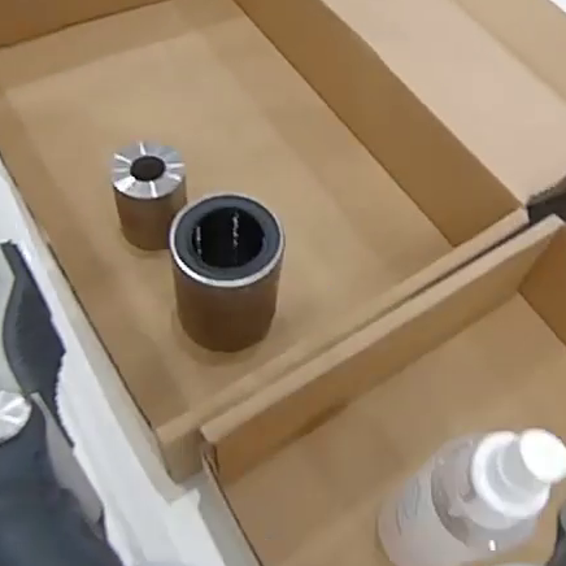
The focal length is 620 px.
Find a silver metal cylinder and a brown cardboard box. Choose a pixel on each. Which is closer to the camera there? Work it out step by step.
Silver metal cylinder: pixel (149, 173), depth: about 33.0 cm
Brown cardboard box: pixel (334, 55), depth: about 40.8 cm
Depths: 33.0 < 40.8
Answer: silver metal cylinder
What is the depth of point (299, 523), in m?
0.280
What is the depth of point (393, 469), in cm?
29.9
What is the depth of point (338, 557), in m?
0.273
